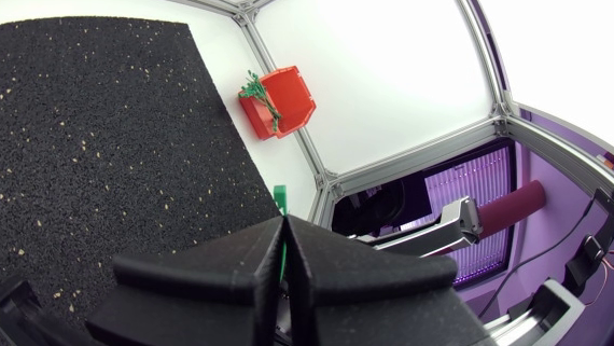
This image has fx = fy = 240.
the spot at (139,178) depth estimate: 9.6 inches.
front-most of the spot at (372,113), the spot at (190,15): The spot at (190,15).
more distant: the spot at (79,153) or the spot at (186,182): The spot at (186,182).
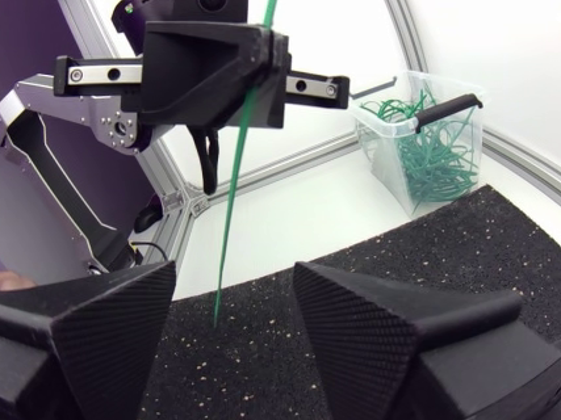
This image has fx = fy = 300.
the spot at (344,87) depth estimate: 6.5 inches.
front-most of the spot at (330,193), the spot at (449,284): The spot at (449,284).
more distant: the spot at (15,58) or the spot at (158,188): The spot at (15,58).
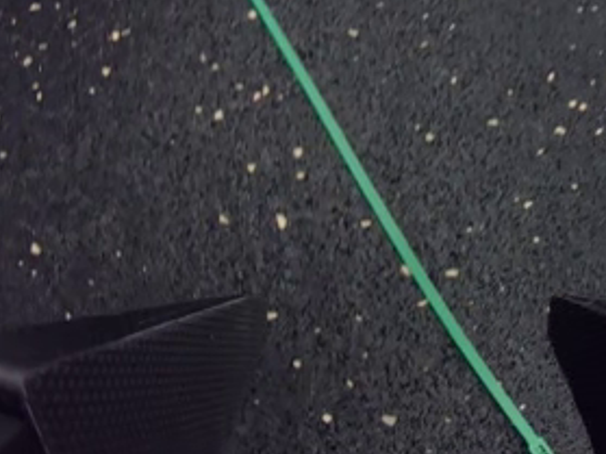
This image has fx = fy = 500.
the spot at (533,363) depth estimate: 7.9 inches.
